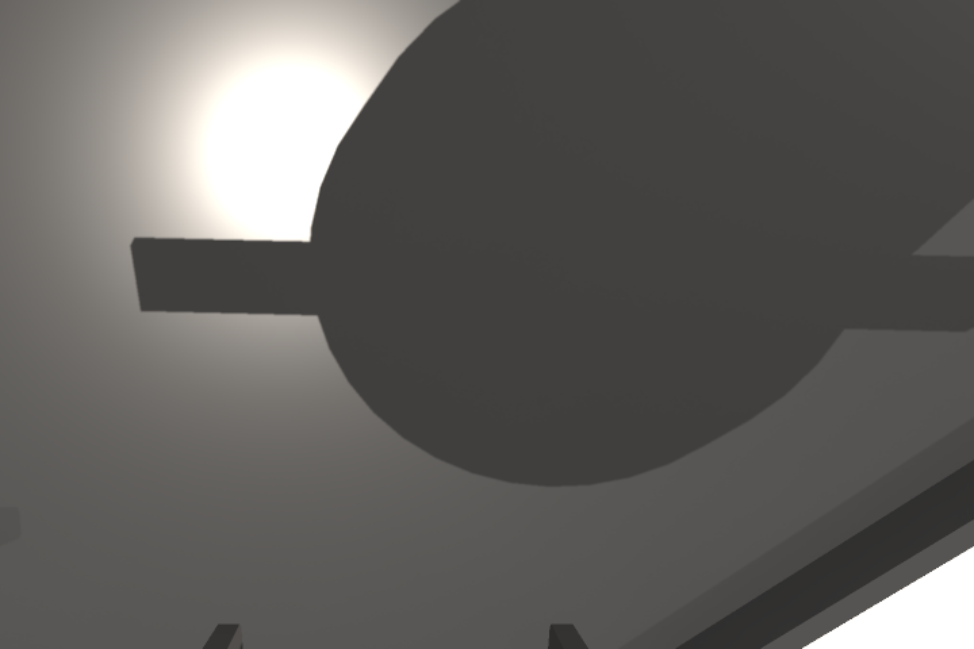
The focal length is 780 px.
(1) Could you work out the full three-part move from my fingertips to pixel x=12, y=11?
Solution: 6 centimeters to the left, 8 centimeters up, 6 centimeters forward
(2) What is the lateral distance, with direction, from the gripper tips to pixel x=99, y=386?
Solution: 6 centimeters to the left
(3) Along the gripper's pointing direction, how far is the fingertip plane from the tray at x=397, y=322?
Solution: 6 centimeters
(4) How far past the fingertips, in the pointing direction, is pixel x=99, y=386?
Solution: 6 centimeters
(5) Move the jaws to point at the tray: how far each way?
Solution: 0 centimeters to the right, 2 centimeters up
